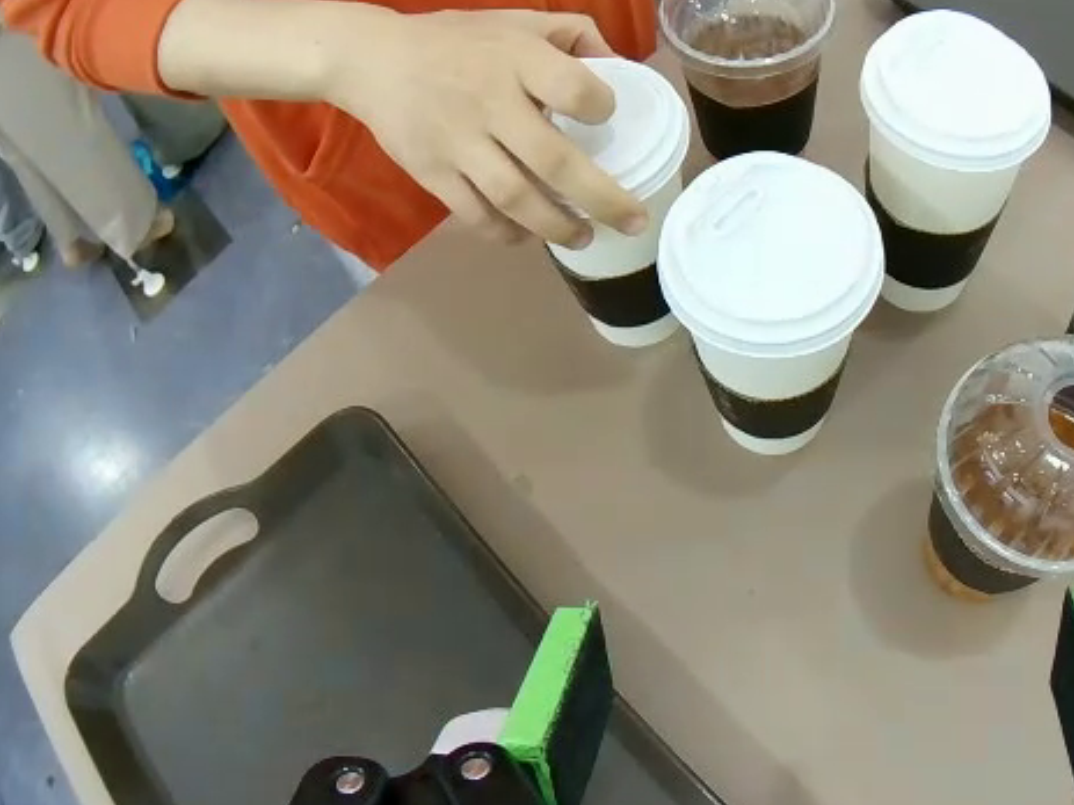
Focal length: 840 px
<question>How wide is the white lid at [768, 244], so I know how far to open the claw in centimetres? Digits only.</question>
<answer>9</answer>
